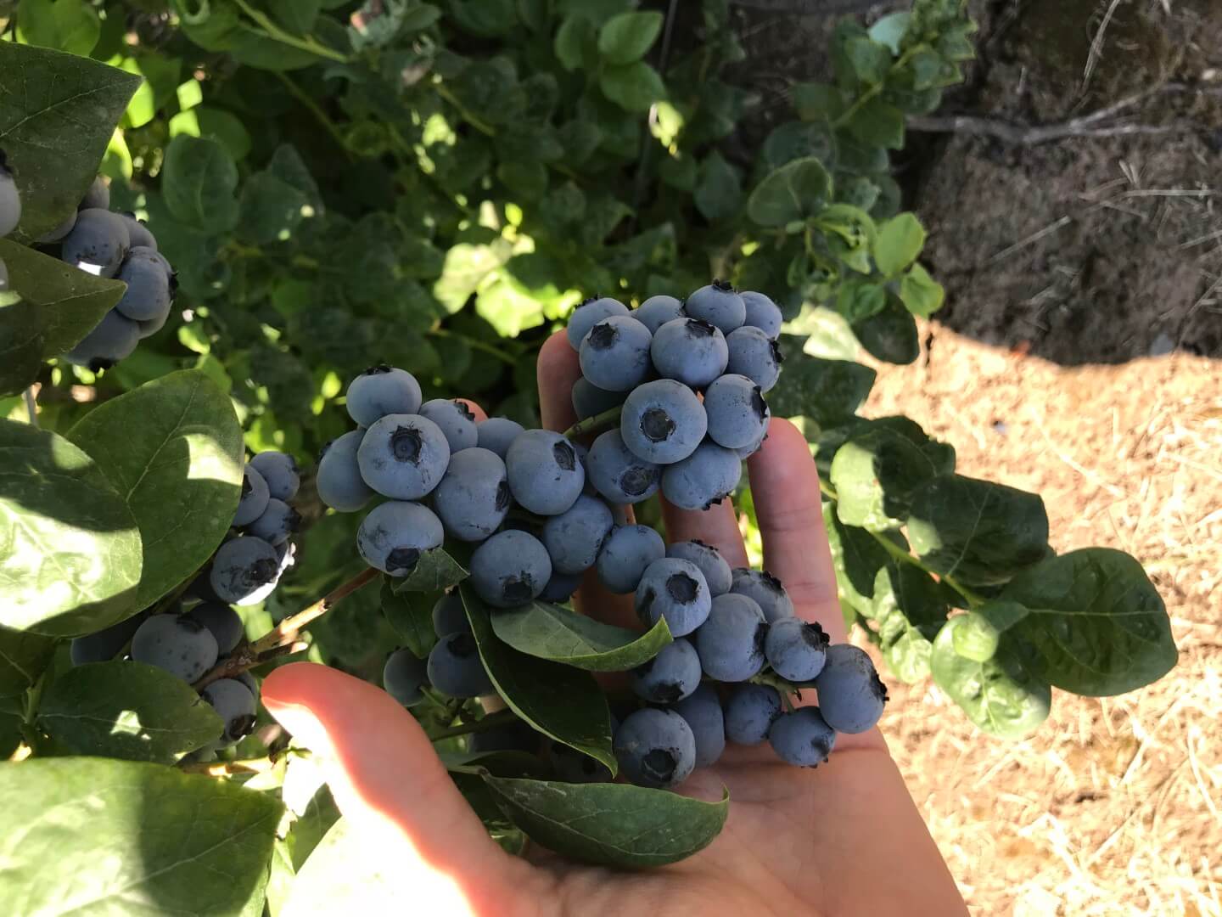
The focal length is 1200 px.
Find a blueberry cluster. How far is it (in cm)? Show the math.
Pixel: (676, 391)
Edge pixels: (630, 502), (720, 281)
Size in the image = sqrt((720 - 630)**2 + (502 - 281)**2) = 239 px
Physical size ~ 4.9 cm
Depth = focal length * physical size / size in the image = 1200 * 4.9 / 239 = 24.6 cm
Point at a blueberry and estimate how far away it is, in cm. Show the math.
Pixel: (403, 456)
Edge pixels: (357, 461), (449, 450)
Size in the image = sqrt((449 - 357)**2 + (461 - 450)**2) = 93 px
Physical size ~ 1.8 cm
Depth = focal length * physical size / size in the image = 1200 * 1.8 / 93 = 23.2 cm
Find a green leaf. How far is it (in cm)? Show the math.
Pixel: (611, 819)
Edge pixels: (499, 805), (719, 831)
Size in the image = sqrt((719 - 499)**2 + (831 - 805)**2) = 222 px
Physical size ~ 4.2 cm
Depth = focal length * physical size / size in the image = 1200 * 4.2 / 222 = 22.7 cm
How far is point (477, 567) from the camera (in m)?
0.234
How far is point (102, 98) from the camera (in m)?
0.216
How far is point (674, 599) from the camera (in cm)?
24.0
